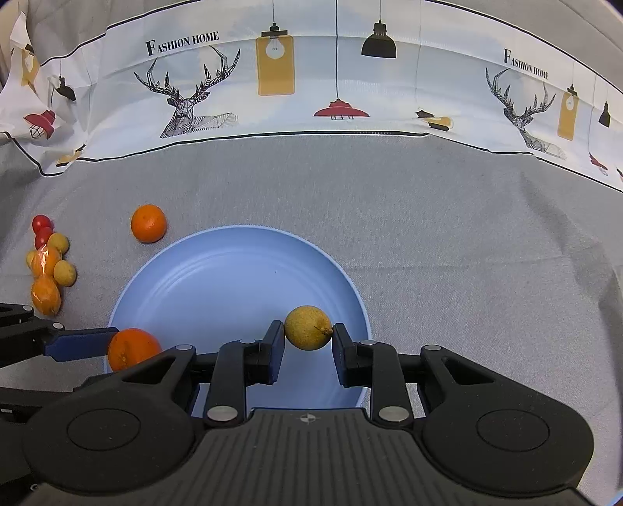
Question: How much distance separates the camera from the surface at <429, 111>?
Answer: 41.4 centimetres.

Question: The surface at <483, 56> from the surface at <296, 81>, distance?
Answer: 34.7 centimetres.

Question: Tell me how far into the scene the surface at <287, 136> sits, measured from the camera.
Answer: 36.5 centimetres.

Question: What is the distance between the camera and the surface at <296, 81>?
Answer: 42.2 centimetres.

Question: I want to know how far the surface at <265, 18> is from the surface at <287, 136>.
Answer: 22.5 centimetres.

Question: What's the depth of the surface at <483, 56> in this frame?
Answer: 35.3 centimetres.

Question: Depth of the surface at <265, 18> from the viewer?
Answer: 34.2 centimetres.

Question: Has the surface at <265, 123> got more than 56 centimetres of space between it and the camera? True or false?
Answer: False.

